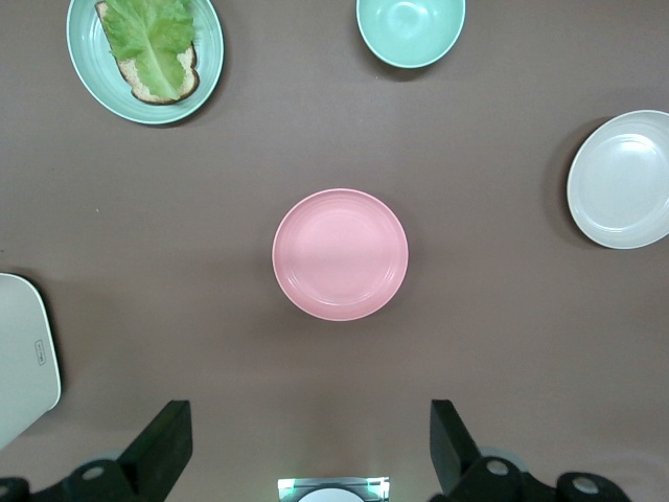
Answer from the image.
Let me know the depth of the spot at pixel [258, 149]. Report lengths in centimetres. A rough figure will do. 58 centimetres
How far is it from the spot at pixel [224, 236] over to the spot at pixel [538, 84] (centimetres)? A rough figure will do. 50 centimetres
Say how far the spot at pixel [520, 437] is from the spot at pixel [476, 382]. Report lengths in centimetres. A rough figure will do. 14 centimetres
